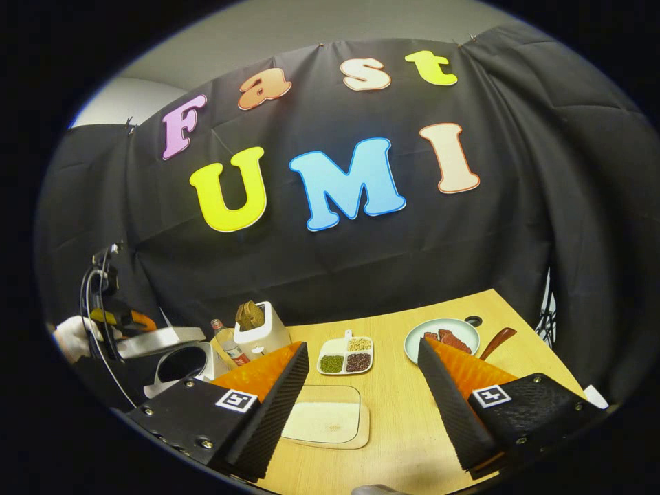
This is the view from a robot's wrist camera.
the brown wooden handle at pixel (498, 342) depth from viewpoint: 0.268 m
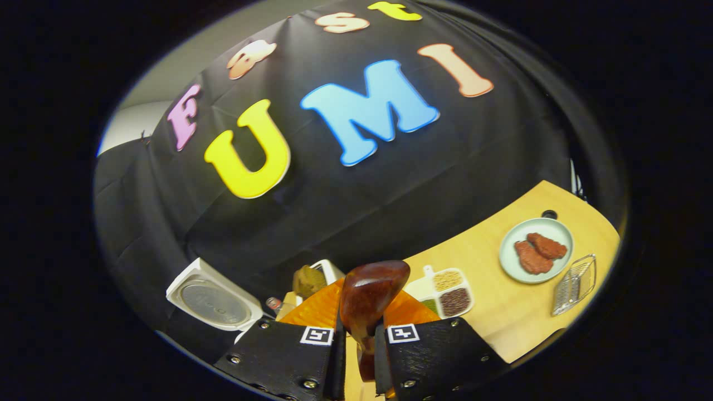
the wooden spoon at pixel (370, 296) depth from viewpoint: 0.069 m
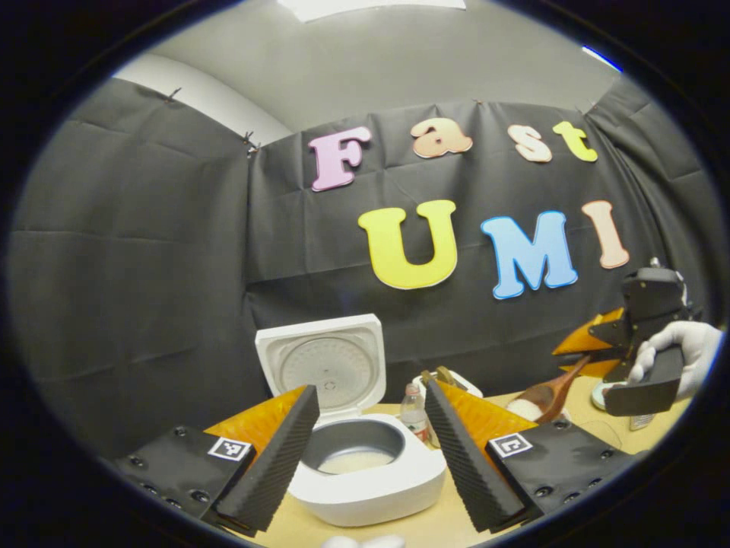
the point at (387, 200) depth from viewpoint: 0.900 m
